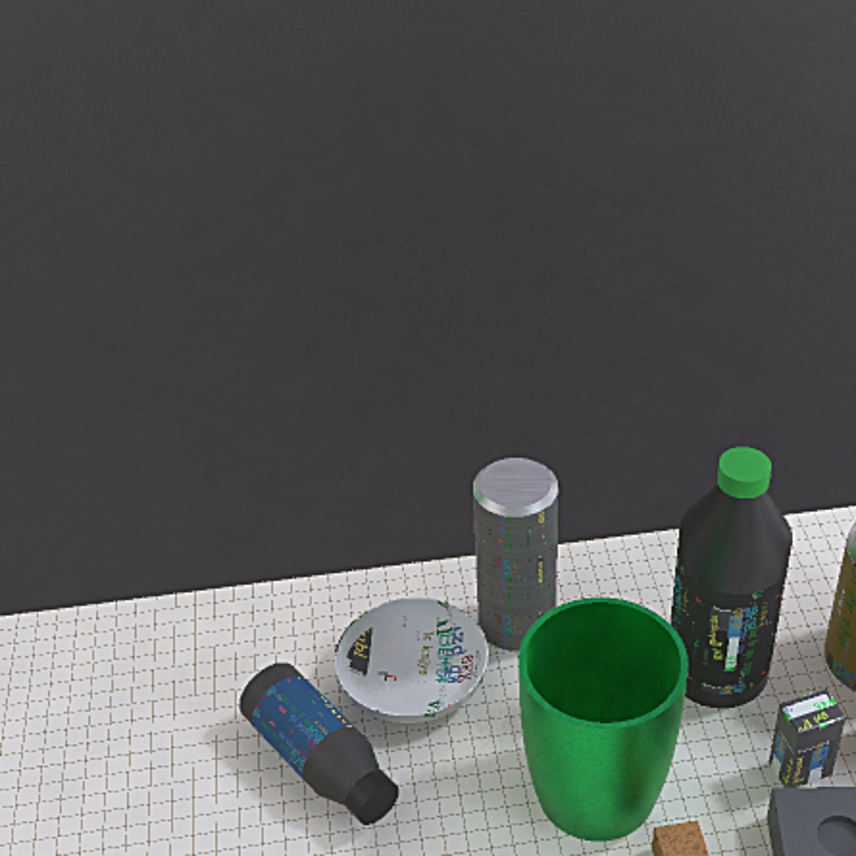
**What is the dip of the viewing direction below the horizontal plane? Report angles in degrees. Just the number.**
40

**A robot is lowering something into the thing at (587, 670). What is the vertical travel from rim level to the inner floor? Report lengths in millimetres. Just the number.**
116

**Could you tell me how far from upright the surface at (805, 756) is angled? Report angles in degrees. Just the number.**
0

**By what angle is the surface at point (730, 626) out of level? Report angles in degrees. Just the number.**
90

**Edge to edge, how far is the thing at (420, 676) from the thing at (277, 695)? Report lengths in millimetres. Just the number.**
13

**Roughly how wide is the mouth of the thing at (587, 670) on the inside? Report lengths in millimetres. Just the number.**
86

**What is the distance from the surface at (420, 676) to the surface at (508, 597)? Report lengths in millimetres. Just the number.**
82

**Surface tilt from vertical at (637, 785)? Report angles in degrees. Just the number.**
4

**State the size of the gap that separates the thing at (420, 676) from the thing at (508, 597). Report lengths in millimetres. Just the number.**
6

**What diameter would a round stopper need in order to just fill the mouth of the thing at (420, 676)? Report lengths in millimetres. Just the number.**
97

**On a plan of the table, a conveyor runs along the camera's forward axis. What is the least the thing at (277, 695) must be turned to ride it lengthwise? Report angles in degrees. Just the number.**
37

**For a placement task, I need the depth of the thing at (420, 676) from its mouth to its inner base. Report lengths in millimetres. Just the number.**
21

